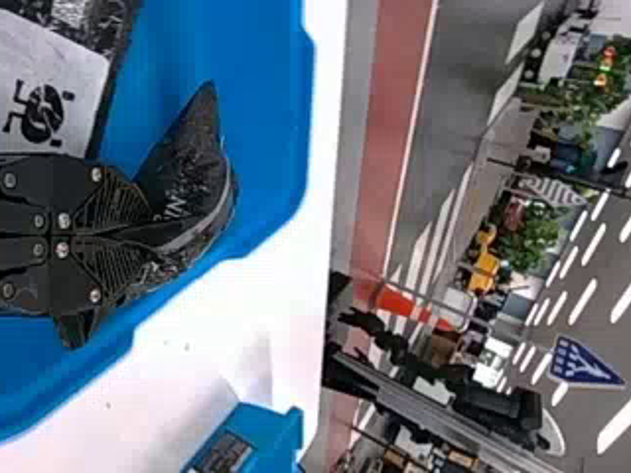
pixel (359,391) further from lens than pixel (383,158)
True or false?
False
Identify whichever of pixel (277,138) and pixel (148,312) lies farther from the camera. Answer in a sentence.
Pixel (277,138) sits farther back.
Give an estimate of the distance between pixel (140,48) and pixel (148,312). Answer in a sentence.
They're about 6.0 inches apart.
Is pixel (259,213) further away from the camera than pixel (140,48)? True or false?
True
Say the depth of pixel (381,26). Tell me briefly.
Roughly 92.6 inches from the viewpoint.
